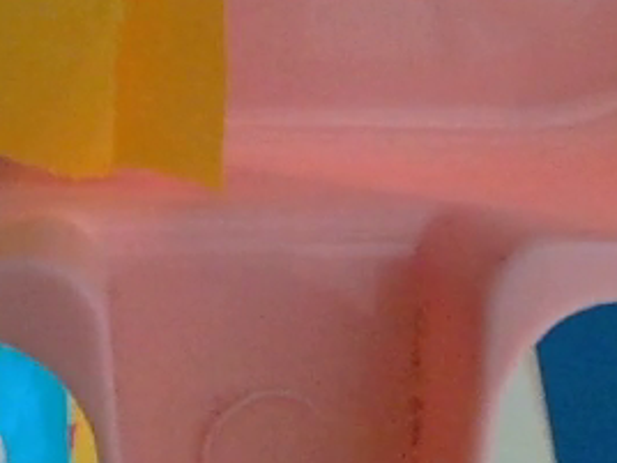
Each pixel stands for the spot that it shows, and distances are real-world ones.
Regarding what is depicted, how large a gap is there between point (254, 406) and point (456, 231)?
1.9 cm

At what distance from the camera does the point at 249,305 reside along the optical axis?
64mm

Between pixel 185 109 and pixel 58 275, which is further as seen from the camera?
pixel 185 109

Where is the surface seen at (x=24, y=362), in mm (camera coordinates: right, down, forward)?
(-148, 68, 466)

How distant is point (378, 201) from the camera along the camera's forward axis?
6.9cm

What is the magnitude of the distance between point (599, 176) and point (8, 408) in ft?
1.386

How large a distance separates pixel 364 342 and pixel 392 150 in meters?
0.022

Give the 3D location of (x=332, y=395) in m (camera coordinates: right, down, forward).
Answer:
(0.002, 0.012, 0.066)

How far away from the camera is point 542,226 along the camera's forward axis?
0.219 feet

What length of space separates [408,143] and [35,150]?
3.3 cm

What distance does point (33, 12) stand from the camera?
0.077m

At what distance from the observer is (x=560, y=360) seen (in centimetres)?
86.1

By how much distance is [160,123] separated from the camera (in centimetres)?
7.8

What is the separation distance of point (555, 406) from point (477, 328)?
0.841m

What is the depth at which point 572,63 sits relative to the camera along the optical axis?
9.1 cm

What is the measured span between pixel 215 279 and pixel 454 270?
0.017 m

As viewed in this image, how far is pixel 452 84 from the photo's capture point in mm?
89

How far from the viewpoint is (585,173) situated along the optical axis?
0.081 metres

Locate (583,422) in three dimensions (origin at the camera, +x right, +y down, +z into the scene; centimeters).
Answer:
(25.2, 17.5, 84.9)

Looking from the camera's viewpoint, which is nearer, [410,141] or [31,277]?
[31,277]
